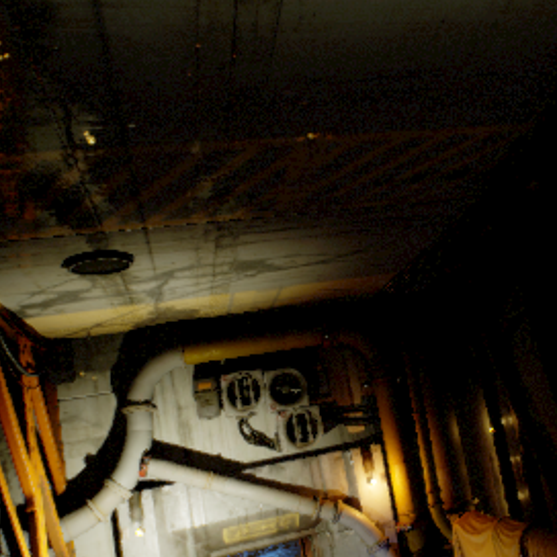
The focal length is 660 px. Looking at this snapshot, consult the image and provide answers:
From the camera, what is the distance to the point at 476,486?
13.5 meters

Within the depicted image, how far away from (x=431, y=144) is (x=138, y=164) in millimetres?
2893

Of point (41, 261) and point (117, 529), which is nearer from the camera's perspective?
point (41, 261)

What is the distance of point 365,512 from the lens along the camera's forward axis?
12.7 meters

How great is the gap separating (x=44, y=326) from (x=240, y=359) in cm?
373

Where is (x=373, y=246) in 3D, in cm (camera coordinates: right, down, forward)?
(154, -47, 1025)

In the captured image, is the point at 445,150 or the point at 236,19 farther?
the point at 445,150

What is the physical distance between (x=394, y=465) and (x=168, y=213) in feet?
25.4

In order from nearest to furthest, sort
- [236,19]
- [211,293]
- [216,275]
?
[236,19]
[216,275]
[211,293]

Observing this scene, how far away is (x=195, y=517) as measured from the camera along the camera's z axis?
1252 cm

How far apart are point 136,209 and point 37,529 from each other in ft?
18.4

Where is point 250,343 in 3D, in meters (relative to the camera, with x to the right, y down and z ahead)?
(-0.47, 1.32, 13.12)

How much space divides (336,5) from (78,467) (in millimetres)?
10805

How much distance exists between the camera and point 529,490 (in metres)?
11.2

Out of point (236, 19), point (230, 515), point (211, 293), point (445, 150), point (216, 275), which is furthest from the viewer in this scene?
point (230, 515)

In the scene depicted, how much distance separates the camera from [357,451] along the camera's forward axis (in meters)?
13.0

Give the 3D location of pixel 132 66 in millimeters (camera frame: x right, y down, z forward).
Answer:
(-966, -1440, 4833)

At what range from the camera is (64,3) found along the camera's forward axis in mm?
4149

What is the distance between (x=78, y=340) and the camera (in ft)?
44.2

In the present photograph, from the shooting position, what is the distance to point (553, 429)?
1038 centimetres

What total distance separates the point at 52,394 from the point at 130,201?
7.06 m

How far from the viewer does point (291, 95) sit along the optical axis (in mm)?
5457
